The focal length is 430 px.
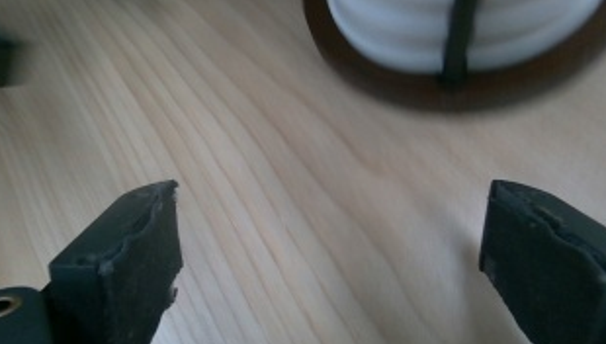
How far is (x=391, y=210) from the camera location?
0.133 meters

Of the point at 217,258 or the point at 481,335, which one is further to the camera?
the point at 217,258

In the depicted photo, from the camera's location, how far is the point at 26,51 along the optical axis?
0.673 ft

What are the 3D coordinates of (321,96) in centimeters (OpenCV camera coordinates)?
(0.7, -2.7, 15.5)

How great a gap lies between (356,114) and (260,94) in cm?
3.8

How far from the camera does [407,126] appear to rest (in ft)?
0.468

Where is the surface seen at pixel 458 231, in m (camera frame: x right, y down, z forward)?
(0.046, 0.018, 0.126)

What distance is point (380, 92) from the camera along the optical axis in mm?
149

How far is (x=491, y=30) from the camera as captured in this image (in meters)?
0.114

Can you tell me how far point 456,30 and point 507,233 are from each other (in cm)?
5.2

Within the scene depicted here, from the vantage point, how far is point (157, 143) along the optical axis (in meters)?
0.165

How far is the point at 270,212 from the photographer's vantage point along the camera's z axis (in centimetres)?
14.2

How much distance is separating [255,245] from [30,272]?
8.9 centimetres

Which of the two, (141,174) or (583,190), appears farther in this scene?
(141,174)

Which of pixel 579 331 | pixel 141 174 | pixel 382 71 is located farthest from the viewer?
pixel 141 174

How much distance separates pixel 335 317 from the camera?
0.124m

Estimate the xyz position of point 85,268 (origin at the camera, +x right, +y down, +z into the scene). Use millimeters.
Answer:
(-32, 14, 62)

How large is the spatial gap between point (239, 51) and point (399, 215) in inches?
3.66

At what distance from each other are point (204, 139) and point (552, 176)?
0.382 feet

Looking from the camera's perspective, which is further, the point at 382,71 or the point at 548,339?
the point at 382,71

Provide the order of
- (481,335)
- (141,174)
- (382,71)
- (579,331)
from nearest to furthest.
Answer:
(579,331), (481,335), (382,71), (141,174)

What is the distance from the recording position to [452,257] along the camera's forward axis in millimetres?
123
